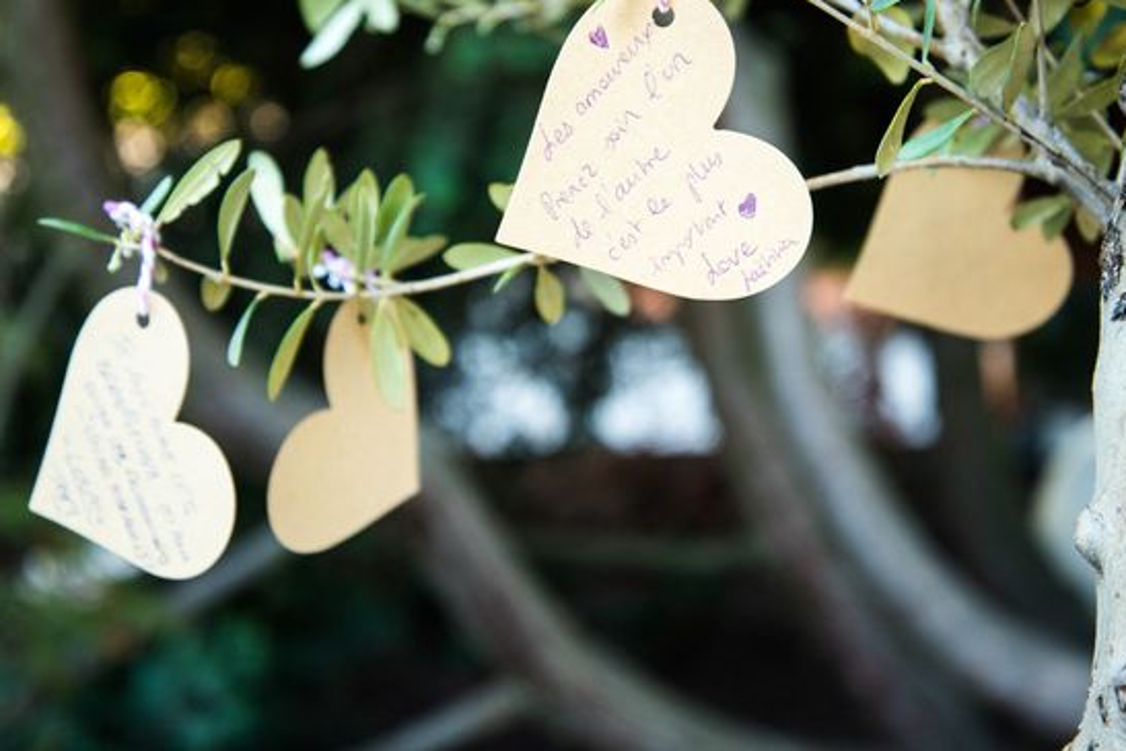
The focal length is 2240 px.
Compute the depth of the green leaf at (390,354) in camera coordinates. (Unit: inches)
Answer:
30.7
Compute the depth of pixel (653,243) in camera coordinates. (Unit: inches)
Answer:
28.0
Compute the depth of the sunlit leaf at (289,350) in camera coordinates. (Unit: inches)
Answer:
30.3
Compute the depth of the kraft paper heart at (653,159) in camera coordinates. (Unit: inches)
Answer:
28.0
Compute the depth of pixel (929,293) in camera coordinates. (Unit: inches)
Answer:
33.3
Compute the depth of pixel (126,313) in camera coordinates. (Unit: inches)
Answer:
30.6
